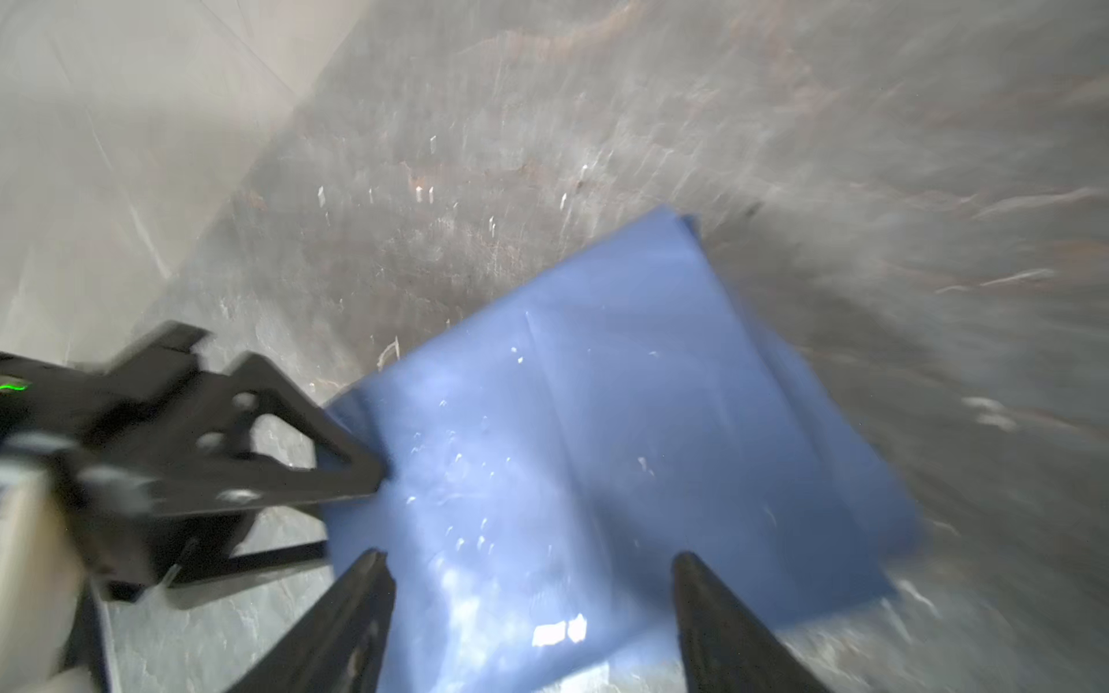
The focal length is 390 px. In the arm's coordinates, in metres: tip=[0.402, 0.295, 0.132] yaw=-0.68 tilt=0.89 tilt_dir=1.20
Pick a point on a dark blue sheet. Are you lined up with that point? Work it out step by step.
Dark blue sheet: at (610, 427)
Spot straight below the gripper: (582, 552)
Offset right in the image ≈ 0.013 m
Offset up in the image ≈ 0.040 m
Image right, in the arm's axes = (cos(yaw), sin(yaw)) = (cos(-0.68), sin(-0.68)) = (0.778, -0.629)
Image up, in the arm's axes = (-sin(yaw), cos(yaw)) = (0.629, 0.778)
Move = offset right × image right + offset up × image up = 0.013 × (0.778, -0.629) + 0.040 × (0.629, 0.778) = (0.035, 0.023) m
Target = tip + move = (0.402, 0.295) + (0.035, 0.023) = (0.437, 0.318) m
Distance to move = √(0.035² + 0.023²) = 0.042 m
Lined up (within 0.02 m)? 0.042 ≥ 0.02, so no
